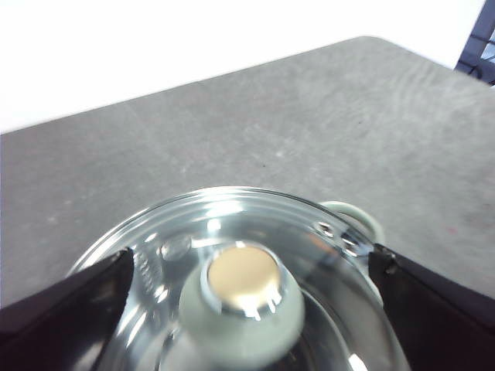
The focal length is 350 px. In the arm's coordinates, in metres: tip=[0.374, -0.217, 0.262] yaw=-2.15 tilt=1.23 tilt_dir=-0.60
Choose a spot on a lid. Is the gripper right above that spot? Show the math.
Lid: pixel (250, 280)
Going straight down, the gripper lands at: (247, 350)
Offset right in the picture ≈ 0.001 m
Offset up in the picture ≈ 0.024 m
Picture right, in the arm's axes = (cos(yaw), sin(yaw)) = (cos(-2.15), sin(-2.15)) = (-0.547, -0.837)
Picture up, in the arm's axes = (-sin(yaw), cos(yaw)) = (0.837, -0.547)
Move = offset right · picture right + offset up · picture up = 0.001 · (-0.547, -0.837) + 0.024 · (0.837, -0.547) = (0.020, -0.014) m
Target = tip + move = (0.374, -0.217) + (0.020, -0.014) = (0.394, -0.231) m
Length of the move = √(0.020² + (-0.014)²) = 0.024 m
Lined up (within 0.02 m)? 0.024 ≥ 0.02, so no
